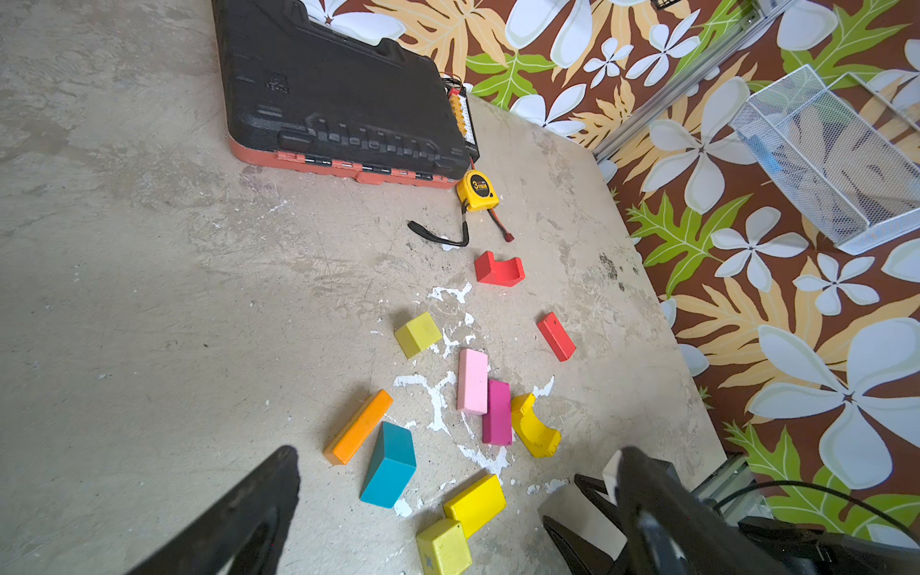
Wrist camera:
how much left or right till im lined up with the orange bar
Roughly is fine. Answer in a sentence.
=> The left-right offset of the orange bar with respect to the end effector is 8 cm to the left.
